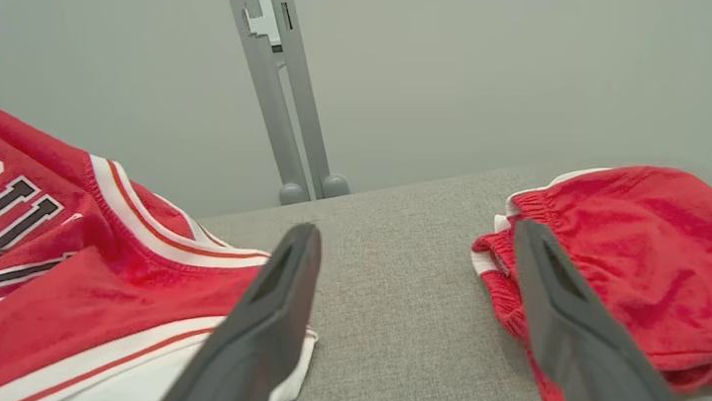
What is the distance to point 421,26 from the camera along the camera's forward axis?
0.677 meters

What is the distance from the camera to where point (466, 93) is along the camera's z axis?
720 millimetres

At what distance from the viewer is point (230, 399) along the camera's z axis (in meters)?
0.071

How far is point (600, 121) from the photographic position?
73.0cm

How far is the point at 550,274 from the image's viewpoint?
8.8 centimetres

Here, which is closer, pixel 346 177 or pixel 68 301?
pixel 68 301

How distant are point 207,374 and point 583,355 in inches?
2.24

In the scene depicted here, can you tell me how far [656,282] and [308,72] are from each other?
1.892 feet

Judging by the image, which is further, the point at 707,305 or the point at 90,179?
the point at 90,179

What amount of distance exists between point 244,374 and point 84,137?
765 mm

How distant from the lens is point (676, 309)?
224 mm

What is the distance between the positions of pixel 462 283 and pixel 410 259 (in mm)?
47

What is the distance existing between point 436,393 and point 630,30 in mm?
644

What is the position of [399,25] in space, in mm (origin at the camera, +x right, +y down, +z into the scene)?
(61, -244, 677)

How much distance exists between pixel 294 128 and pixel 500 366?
0.567 m

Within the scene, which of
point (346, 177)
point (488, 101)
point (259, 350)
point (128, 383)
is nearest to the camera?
point (259, 350)

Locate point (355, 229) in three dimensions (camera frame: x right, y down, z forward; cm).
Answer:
(0.0, 2.4, 40.2)

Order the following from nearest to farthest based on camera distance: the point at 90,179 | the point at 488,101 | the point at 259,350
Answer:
the point at 259,350 → the point at 90,179 → the point at 488,101

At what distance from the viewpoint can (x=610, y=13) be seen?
25.80 inches

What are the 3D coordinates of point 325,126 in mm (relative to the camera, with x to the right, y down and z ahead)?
(-46, -113, 753)

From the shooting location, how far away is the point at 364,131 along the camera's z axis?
2.473ft

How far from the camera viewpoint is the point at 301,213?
0.453 metres

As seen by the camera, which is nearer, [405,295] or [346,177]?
[405,295]
